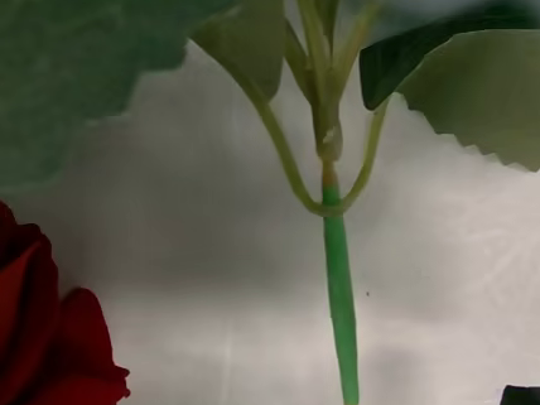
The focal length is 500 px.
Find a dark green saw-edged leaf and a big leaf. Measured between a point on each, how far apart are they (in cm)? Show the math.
Dark green saw-edged leaf: at (384, 68), depth ≈ 10.6 cm
Big leaf: at (529, 99), depth ≈ 11.1 cm
Offset across the image ≈ 3.4 cm
Depth offset = 11.1 − 10.6 = 0.5 cm
Total distance = √(offset across the image² + depth offset²) = √(3.4² + 0.5²) = 3.4 cm
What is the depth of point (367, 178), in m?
0.12
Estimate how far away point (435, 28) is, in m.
0.10
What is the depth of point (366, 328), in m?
0.12
